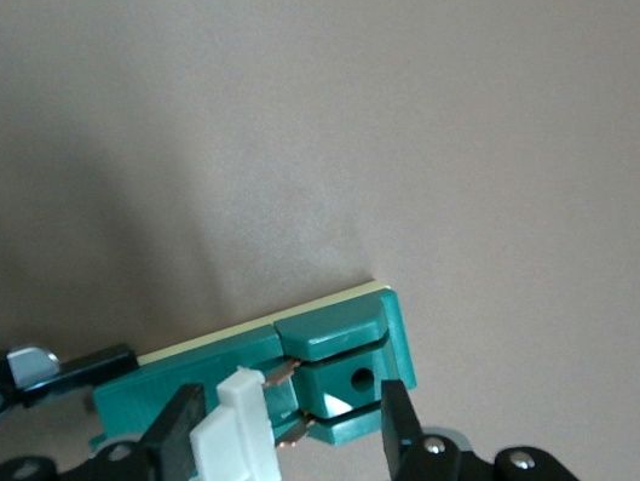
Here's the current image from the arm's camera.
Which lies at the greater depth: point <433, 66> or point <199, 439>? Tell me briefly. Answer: The farther one is point <433, 66>.
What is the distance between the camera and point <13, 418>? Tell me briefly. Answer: 179 mm.
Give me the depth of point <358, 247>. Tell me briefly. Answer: Somewhere near 212 mm.
